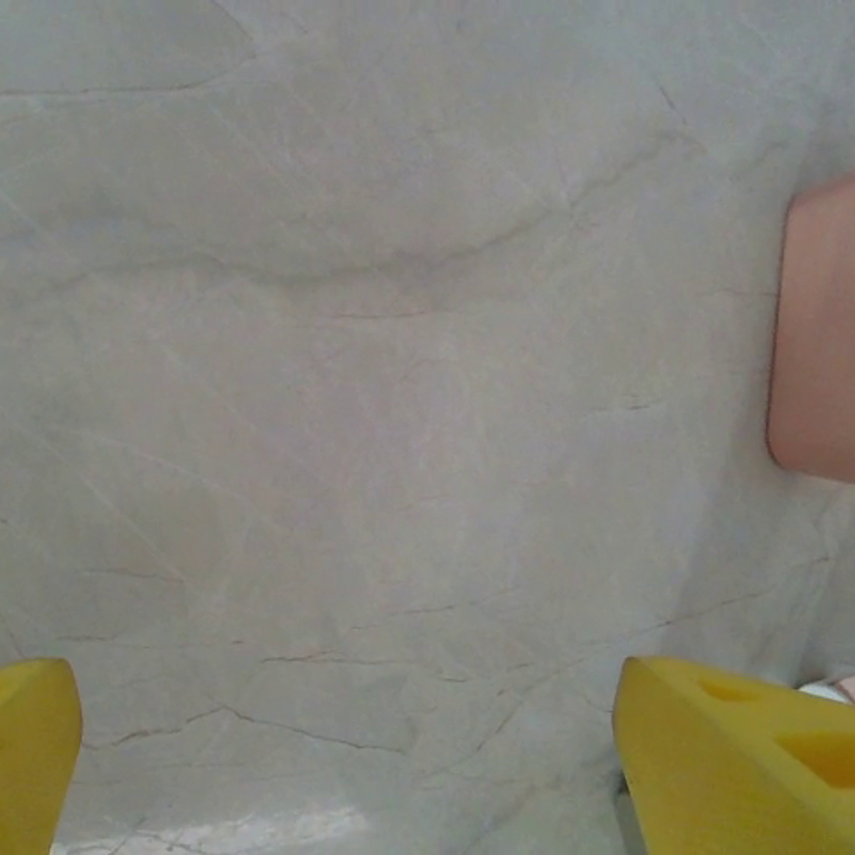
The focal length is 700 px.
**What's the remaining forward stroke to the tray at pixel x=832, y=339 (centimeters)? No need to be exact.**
Something like 18cm.

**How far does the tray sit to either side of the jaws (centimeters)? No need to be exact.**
18cm right, roughly.

